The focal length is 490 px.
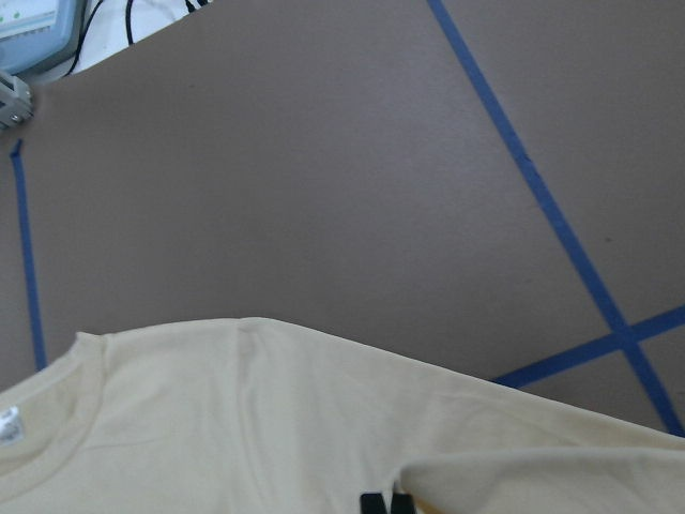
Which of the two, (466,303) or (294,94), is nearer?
(466,303)

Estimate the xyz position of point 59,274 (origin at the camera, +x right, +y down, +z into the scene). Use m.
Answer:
(-0.238, 0.016, 0.413)

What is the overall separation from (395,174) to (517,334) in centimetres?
13.9

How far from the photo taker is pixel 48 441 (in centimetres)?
36.9

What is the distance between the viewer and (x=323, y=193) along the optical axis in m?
0.370

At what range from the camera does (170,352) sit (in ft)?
1.194

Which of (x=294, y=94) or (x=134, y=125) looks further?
(x=134, y=125)

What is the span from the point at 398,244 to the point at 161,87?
26.8cm

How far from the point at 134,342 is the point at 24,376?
0.336 ft

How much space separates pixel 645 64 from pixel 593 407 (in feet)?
0.758

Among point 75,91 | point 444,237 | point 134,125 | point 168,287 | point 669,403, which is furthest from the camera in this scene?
point 75,91

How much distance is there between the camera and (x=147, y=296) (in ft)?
1.260

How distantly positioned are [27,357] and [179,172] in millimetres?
192

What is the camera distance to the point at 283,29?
0.427 meters

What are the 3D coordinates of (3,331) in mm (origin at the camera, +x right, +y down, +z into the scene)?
(-284, 63, 411)

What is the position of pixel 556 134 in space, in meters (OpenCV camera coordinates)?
(0.144, -0.082, 0.337)

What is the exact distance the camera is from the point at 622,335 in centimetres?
29.0

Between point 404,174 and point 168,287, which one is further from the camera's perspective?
point 168,287

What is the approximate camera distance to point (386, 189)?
1.173ft

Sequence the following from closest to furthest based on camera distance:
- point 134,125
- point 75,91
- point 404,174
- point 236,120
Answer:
point 404,174
point 236,120
point 134,125
point 75,91

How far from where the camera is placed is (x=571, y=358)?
294 mm

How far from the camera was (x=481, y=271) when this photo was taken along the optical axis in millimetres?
323
